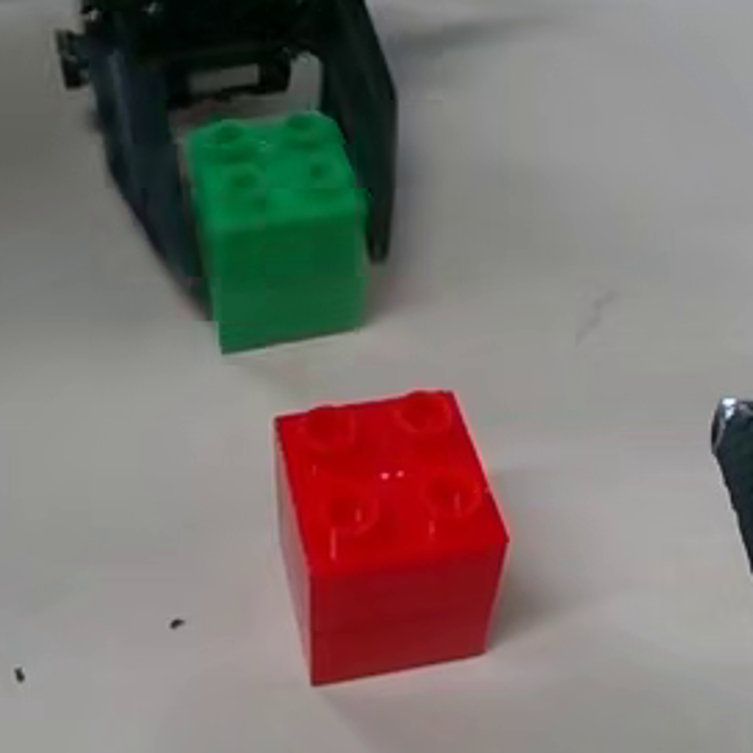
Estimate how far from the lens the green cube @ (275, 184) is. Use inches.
8.8 inches.

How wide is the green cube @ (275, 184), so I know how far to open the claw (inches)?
1.3 inches.

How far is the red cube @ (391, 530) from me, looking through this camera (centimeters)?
16.8 centimeters.

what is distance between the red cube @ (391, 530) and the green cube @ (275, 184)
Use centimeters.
8.4 centimeters.

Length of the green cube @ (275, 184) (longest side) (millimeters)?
47 millimeters.

